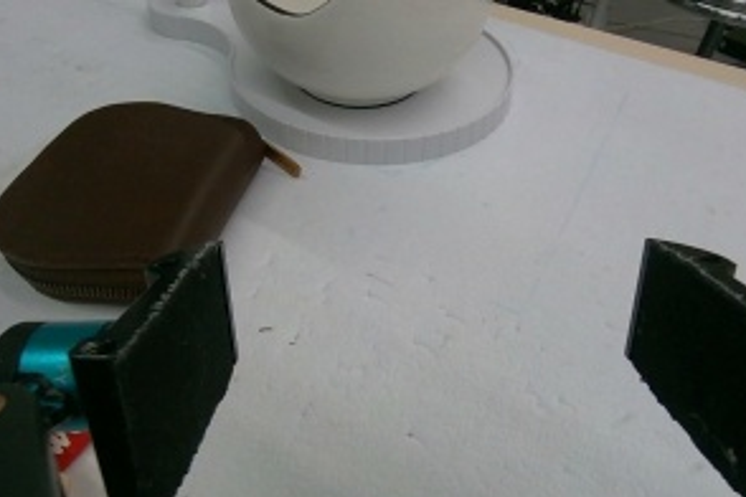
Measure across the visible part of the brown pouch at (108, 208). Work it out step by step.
Actual span ≈ 10.8 cm
Edge pixels: (24, 277), (221, 117)
Span in the image = sqrt((221 - 24)^2 + (277 - 117)^2) = 254 px
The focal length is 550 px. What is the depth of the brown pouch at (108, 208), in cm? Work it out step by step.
Depth = focal length * actual span / span in the image = 550 * 10.8 / 254 = 23.4 cm
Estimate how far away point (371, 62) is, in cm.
25.1
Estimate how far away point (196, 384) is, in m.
0.092
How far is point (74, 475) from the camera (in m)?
0.174
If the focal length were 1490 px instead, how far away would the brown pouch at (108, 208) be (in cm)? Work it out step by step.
Depth = focal length * actual span / span in the image = 1490 * 10.8 / 254 = 63.4 cm
